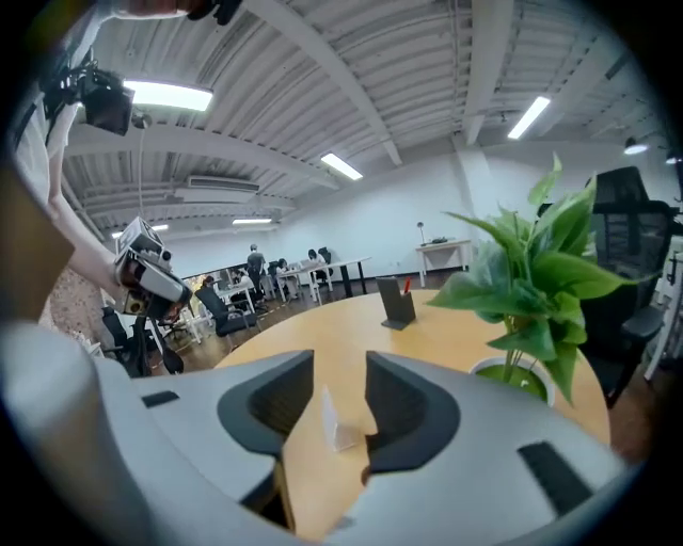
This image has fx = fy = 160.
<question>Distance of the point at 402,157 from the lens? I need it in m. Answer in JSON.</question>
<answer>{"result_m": 3.16}</answer>
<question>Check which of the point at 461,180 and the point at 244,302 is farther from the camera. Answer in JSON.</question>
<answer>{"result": "point at 461,180"}</answer>
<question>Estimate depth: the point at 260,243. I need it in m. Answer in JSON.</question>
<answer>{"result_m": 5.72}</answer>
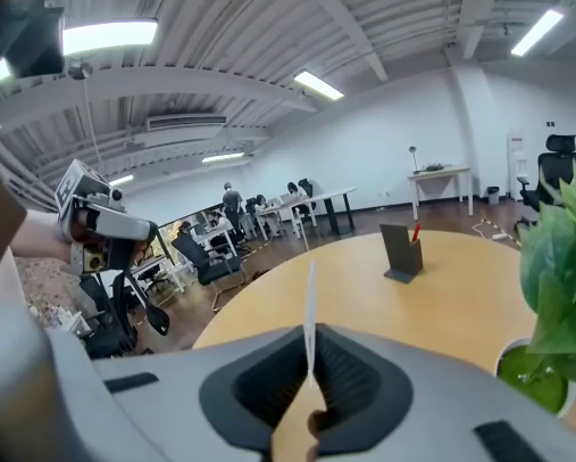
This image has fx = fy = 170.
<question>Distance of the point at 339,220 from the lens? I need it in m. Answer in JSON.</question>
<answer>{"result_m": 3.98}</answer>
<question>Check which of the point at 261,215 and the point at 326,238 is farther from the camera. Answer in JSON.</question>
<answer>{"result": "point at 261,215"}</answer>
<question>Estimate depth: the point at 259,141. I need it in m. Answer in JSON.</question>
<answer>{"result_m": 5.05}</answer>
